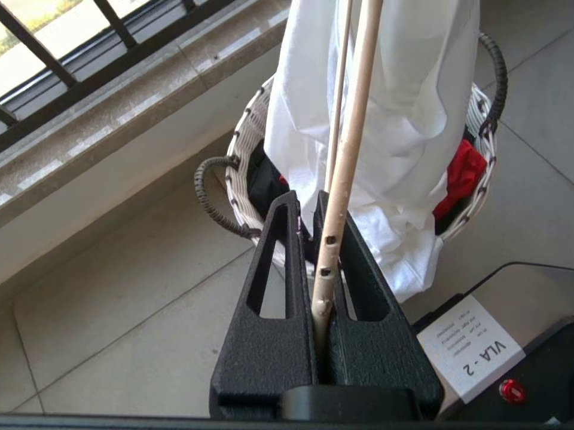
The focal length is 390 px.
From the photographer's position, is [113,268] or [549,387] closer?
[549,387]

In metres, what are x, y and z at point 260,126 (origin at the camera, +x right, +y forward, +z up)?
(-0.045, 0.647, 0.146)

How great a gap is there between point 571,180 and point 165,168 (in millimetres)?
900

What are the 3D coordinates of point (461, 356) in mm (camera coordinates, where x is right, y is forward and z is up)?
(237, 534, -193)

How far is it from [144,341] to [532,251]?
866 mm

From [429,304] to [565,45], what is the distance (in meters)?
0.705

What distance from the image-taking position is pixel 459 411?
0.517 metres

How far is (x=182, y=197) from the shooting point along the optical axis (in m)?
0.979

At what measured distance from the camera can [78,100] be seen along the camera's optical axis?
733 millimetres

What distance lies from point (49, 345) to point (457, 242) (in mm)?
972

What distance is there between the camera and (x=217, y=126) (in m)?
0.917

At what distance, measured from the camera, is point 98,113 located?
76.1cm

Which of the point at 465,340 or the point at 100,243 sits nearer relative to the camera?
the point at 465,340

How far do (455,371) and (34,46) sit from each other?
0.806m

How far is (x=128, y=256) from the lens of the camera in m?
0.949

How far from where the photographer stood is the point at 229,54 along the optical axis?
0.756 m

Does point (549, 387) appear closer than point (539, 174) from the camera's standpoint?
Yes

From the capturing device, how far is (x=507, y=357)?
1.734 ft

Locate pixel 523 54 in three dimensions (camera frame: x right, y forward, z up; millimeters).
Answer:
(571, 964, 390)

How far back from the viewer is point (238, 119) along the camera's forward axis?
933mm

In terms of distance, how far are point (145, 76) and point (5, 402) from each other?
0.820 m
